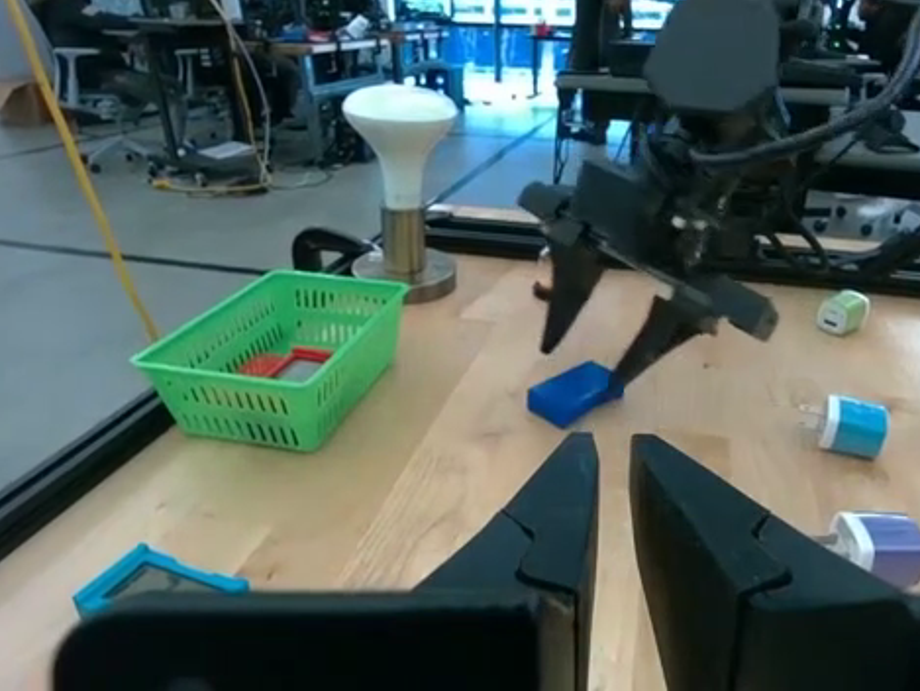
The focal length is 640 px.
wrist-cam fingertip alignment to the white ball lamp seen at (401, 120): 13 cm left, 5 cm up
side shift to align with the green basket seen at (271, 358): 21 cm left
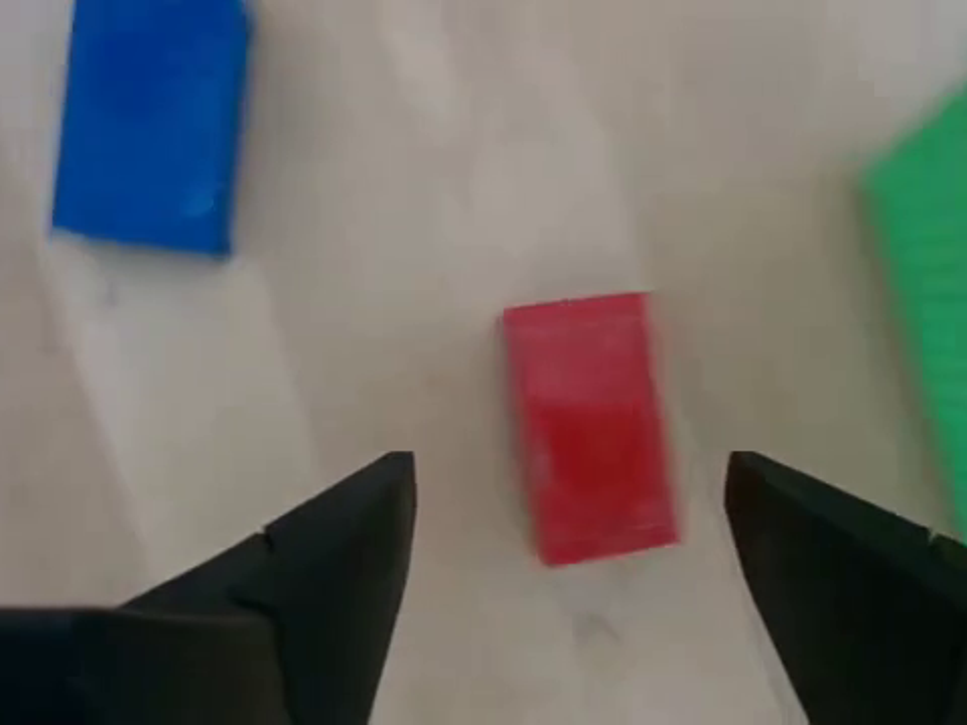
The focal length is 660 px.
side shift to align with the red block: 1 cm right
